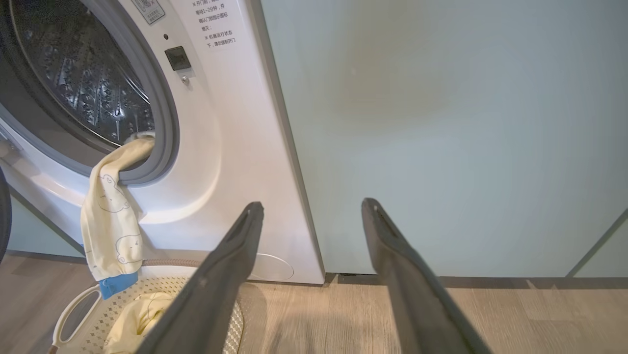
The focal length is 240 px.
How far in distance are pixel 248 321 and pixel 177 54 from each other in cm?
50.1

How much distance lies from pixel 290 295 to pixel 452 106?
1.575 feet

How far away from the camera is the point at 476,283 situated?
48.4 cm

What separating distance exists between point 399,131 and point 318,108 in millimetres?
89

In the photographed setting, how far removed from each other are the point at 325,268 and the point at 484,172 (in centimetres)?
30.6

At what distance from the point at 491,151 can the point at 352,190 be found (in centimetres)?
16.2

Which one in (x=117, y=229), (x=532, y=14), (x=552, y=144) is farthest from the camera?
(x=117, y=229)

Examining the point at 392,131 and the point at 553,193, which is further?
the point at 553,193

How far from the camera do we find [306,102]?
0.815 feet

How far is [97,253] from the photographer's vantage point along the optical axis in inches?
16.10

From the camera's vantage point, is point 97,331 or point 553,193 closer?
point 553,193

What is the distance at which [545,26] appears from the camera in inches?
7.02

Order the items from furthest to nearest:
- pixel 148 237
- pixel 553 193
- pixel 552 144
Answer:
pixel 148 237, pixel 553 193, pixel 552 144

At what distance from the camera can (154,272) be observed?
1.587 feet

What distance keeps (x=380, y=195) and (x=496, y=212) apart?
0.153m

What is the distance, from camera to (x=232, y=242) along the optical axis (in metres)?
0.081

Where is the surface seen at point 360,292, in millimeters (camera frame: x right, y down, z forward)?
(99, 244, 506)

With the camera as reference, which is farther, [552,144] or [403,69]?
[552,144]

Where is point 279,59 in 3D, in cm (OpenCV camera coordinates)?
(-3.2, -11.1, 22.4)

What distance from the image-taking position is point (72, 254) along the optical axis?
1.999 ft

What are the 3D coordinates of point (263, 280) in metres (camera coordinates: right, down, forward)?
(-0.117, 0.239, 0.555)

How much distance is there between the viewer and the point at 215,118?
0.288 m

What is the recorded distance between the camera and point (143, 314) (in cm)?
46.0
